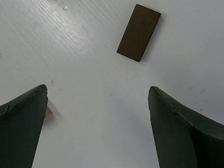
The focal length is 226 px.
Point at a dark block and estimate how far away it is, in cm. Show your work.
Position in the image: (139, 32)
Edges: (127, 57), (148, 8)
Apparent size = √((148 − 127)² + (57 − 8)²) = 53 px
Physical size ≈ 5.9 cm
Depth = focal length × physical size ÷ apparent size = 226 × 5.9 ÷ 53 = 25.2 cm
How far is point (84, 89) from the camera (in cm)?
29.5
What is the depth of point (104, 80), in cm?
28.7
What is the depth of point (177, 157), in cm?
8.7
